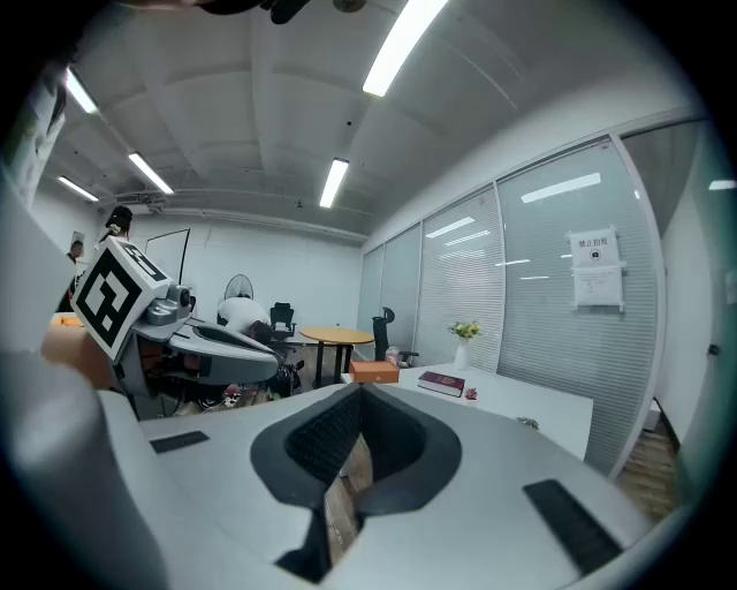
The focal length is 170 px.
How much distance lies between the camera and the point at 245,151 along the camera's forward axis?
87.92 inches

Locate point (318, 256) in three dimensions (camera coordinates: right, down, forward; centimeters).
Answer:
(-106.5, -91.2, 382.0)

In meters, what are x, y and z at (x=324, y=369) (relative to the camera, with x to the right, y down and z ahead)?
(-0.647, 1.150, 2.580)

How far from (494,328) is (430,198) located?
1853 millimetres

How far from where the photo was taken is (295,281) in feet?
11.844

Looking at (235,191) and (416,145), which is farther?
(235,191)

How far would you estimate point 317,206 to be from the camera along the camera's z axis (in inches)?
143.10

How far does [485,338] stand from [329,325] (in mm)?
3138

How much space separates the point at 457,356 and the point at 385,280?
2.051 m

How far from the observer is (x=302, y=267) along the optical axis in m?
3.678

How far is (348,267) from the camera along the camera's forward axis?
405.6cm

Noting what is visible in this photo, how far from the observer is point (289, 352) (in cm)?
312.6

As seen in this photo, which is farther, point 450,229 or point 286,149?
point 286,149

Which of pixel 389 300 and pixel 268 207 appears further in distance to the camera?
pixel 268 207

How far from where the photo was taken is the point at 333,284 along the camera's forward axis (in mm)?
3908

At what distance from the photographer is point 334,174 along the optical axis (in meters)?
2.038

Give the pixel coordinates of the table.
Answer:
(541,403)

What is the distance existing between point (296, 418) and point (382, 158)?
350.1cm
